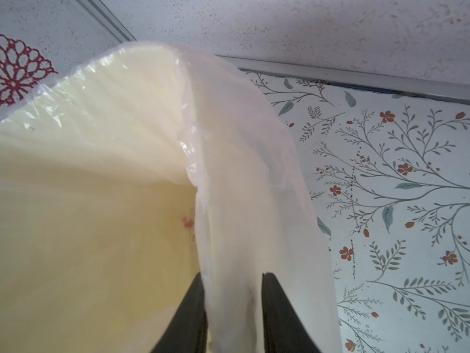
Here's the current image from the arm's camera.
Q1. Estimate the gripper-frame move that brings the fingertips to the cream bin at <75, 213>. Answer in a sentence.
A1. Shift 16.0 centimeters to the left, 4.0 centimeters down and 10.3 centimeters forward.

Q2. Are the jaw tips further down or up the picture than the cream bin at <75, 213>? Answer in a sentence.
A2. The jaw tips are further down in the picture.

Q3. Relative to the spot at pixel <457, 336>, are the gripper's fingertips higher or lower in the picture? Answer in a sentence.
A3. In the picture, the gripper's fingertips appear higher than the spot at pixel <457, 336>.

